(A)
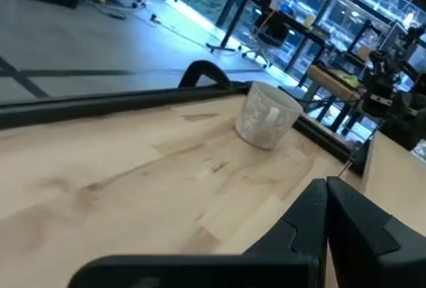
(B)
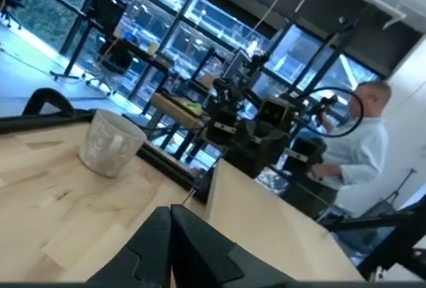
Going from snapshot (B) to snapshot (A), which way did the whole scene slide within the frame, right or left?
right
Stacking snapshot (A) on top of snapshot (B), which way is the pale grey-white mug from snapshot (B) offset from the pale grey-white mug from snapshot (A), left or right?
left
